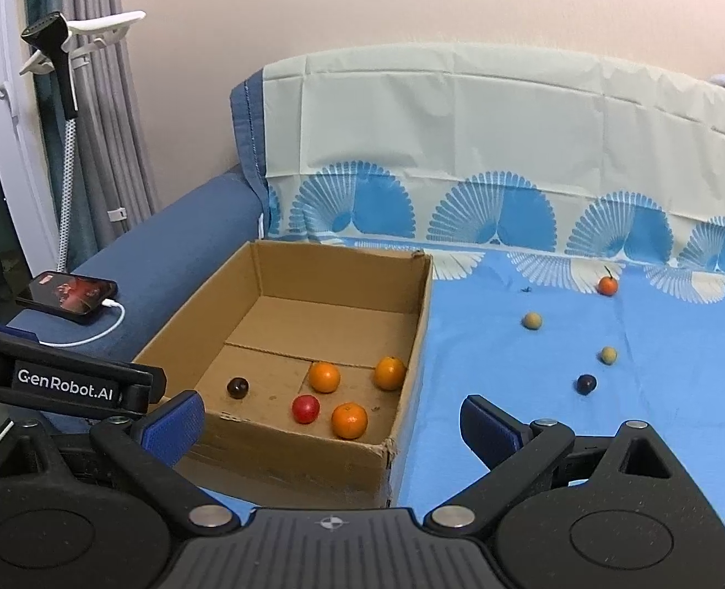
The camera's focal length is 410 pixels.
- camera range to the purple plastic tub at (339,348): not found
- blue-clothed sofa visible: yep
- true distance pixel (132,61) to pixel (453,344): 45.6 inches
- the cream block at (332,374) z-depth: cream block not visible
